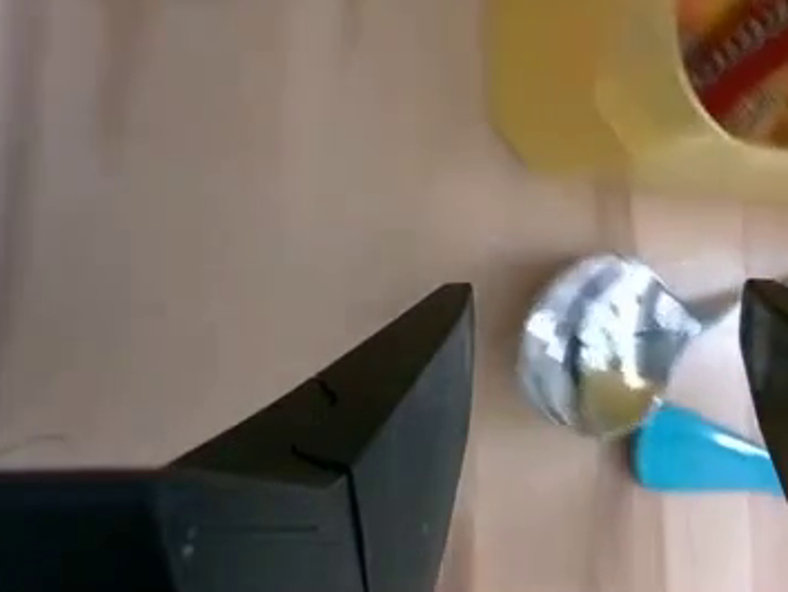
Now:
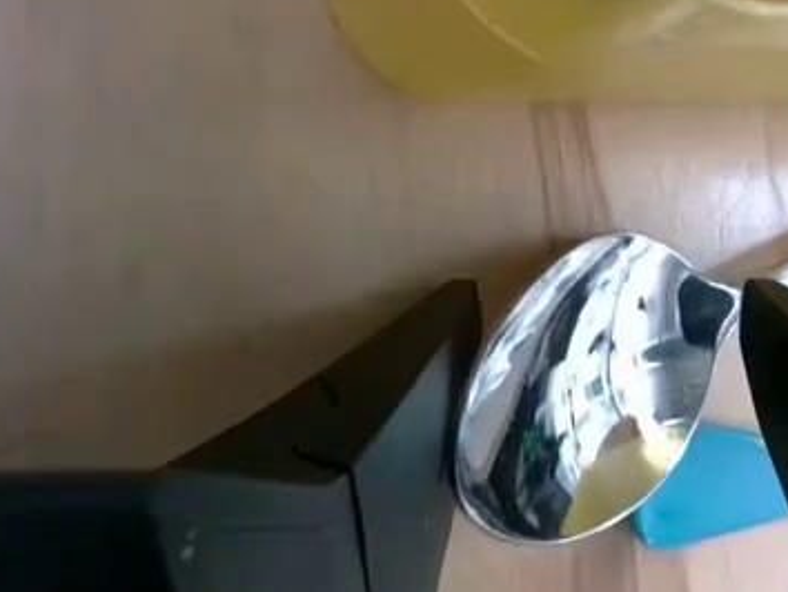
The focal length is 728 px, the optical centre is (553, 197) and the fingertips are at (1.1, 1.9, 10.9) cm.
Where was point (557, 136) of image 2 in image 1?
[610, 205]
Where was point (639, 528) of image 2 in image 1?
[636, 470]
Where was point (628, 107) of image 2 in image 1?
[659, 194]
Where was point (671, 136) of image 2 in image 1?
[682, 215]
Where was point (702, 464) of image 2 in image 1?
[670, 432]
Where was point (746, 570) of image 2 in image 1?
[703, 521]
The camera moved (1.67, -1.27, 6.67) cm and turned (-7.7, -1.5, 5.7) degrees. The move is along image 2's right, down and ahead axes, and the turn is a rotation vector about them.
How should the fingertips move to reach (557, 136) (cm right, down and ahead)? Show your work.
In image 1: (610, 205)
Lens distortion: small
Without the rotation = (610, 205) rotated by (7.7, 1.5, -5.7) degrees = (625, 100)
Disparity in x = 625 − 557 = 68 px
Pixels from centre = 625 − 553 = 72 px
Depth = (focal length × move right − pixels from centre × move ahead) / disparity = (728 × 1.67 − 72 × 6.67) / 68 = (1215.76 − 480.24) / 68 = 735.52 / 68 = 10.8 cm
Right of the camera = (x − centre x) × depth / focal length = (557 − 553) × 10.8 / 728 = 0.1 cm
Down from the camera = (y − centre y) × depth / focal length = (136 − 197) × 10.8 / 728 = -0.9 cm
From the fingertips = (right, down, depth) − fingertips = (0.1, -0.9, 10.8) − (1.1, 1.9, 10.9) = (-1.0, -2.8, -0.1) cm
If I closed now, would that point be between the fingertips? no
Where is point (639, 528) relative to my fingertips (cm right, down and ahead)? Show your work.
In image 1: (636, 470)
Lens distortion: small
Without the rotation = (636, 470) rotated by (7.7, 1.5, -5.7) degrees = (673, 354)
Disparity in y = 354 − 528 = -174 px
Pixels from centre = 354 − 197 = 157 px
Depth = (focal length × move down − pixels from centre × move ahead) / disparity = (728 × (-1.27) − 157 × 6.67) / (-174) = (-924.56 − 1047.19) / (-174) = -1971.75 / (-174) = 11.3 cm
Right of the camera = (x − centre x) × depth / focal length = (639 − 553) × 11.3 / 728 = 1.3 cm
Down from the camera = (y − centre y) × depth / focal length = (528 − 197) × 11.3 / 728 = 5.1 cm
From the fingertips = (right, down, depth) − fingertips = (1.3, 5.1, 11.3) − (1.1, 1.9, 10.9) = (0.2, 3.2, 0.4) cm
If I closed now, would that point be between the fingertips? no
